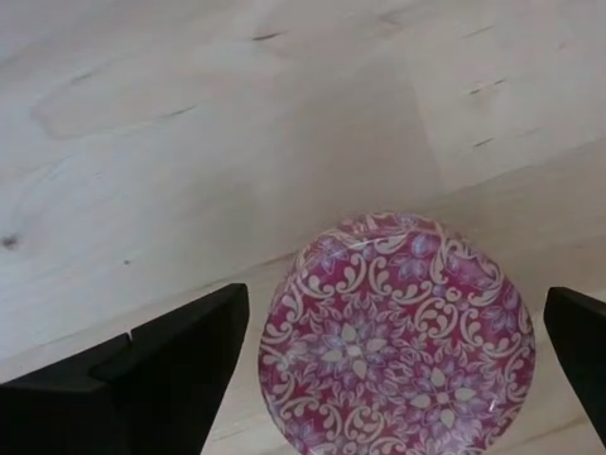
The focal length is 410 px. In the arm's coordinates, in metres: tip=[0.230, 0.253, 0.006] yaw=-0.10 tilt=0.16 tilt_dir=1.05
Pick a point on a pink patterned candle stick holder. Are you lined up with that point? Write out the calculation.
Pink patterned candle stick holder: pixel (399, 335)
Going straight down, the gripper lands at: (394, 302)
Gap right in the image ≈ -0.003 m
Gap up in the image ≈ 0.003 m
Image right, in the arm's axes = (cos(yaw), sin(yaw)) = (cos(-0.10), sin(-0.10)) = (0.995, -0.100)
Image up, in the arm's axes = (-sin(yaw), cos(yaw)) = (0.100, 0.995)
Move = gap right · image right + gap up · image up = -0.003 · (0.995, -0.100) + 0.003 · (0.100, 0.995) = (-0.003, 0.003) m
New position = tip + move = (0.230, 0.253) + (-0.003, 0.003) = (0.227, 0.256) m
Length of the move = √((-0.003)² + 0.003²) = 0.004 m
Lined up (within 0.02 m)? 0.004 < 0.02, so yes
